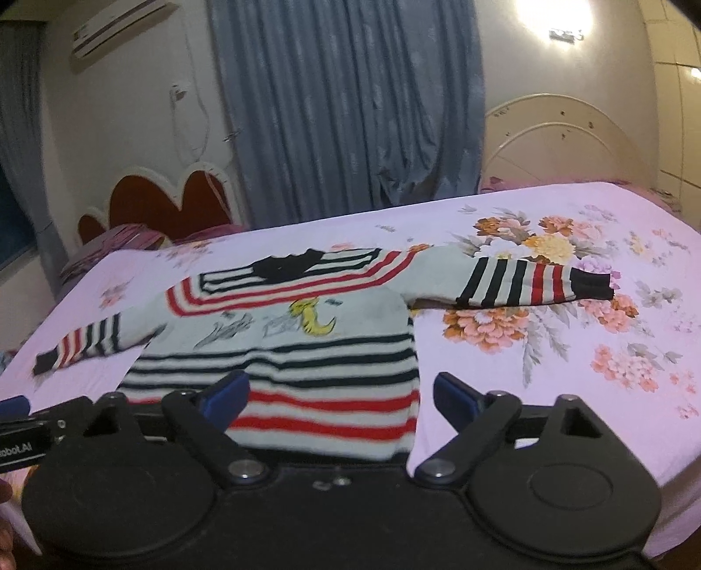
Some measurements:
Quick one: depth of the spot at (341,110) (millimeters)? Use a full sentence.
The range from the camera to the spot at (341,110) is 1529 millimeters.
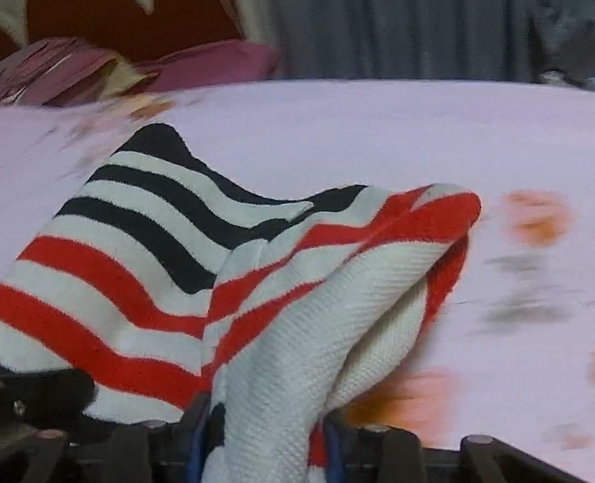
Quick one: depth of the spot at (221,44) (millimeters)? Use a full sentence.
The range from the camera to the spot at (221,44) is 1499 millimeters.
